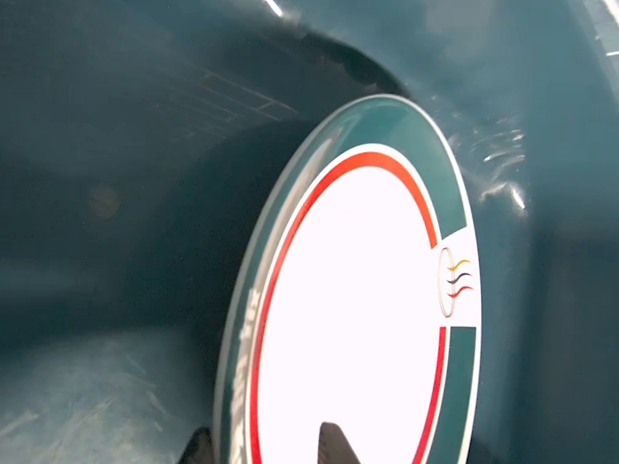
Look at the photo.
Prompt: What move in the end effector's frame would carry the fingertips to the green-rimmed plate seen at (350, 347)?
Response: 38 mm to the right, 39 mm down, 67 mm forward

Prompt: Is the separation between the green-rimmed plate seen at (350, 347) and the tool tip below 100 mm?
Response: yes

